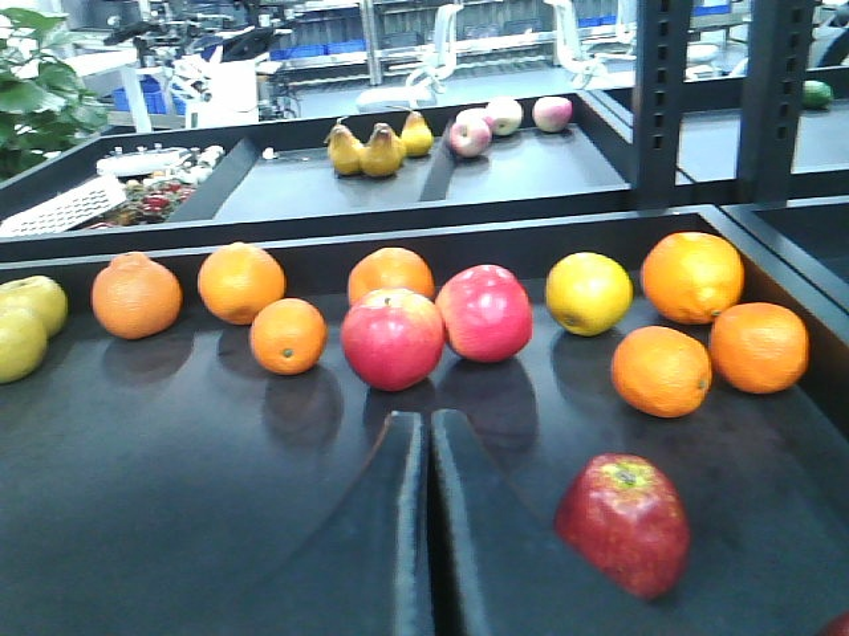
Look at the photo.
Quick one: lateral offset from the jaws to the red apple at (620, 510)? Right: 4.3 inches.
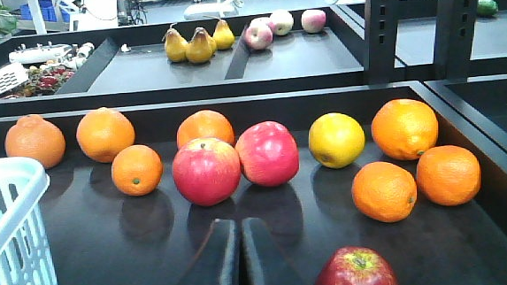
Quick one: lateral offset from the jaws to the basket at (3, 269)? Left: 7.3 inches.
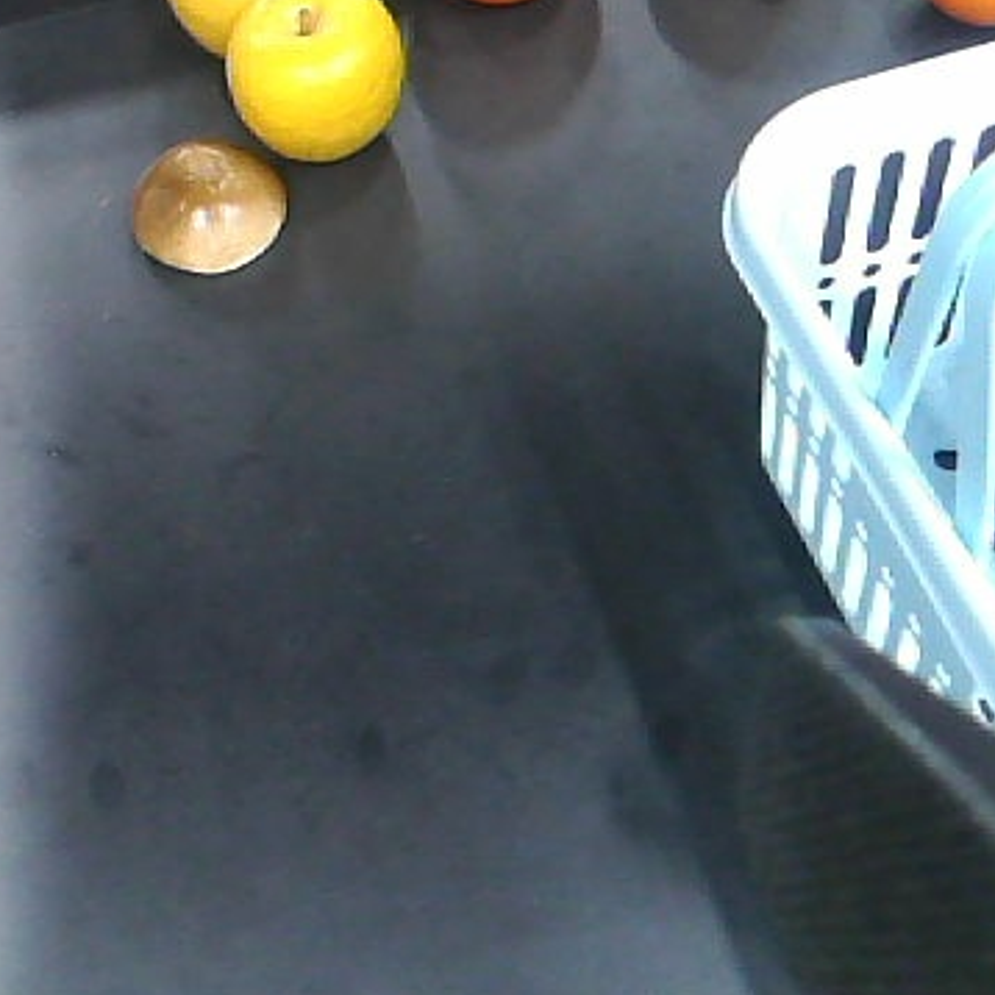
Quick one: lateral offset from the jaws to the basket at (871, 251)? Right: 7.5 inches.
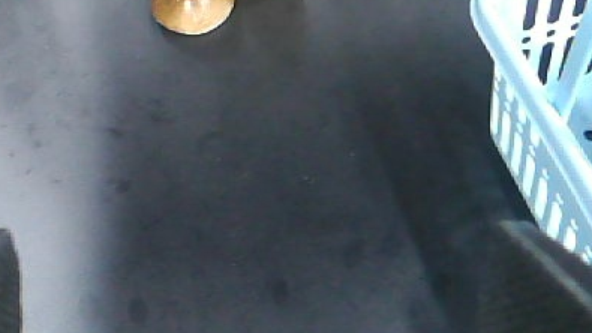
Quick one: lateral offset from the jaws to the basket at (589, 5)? Right: 5.6 inches.
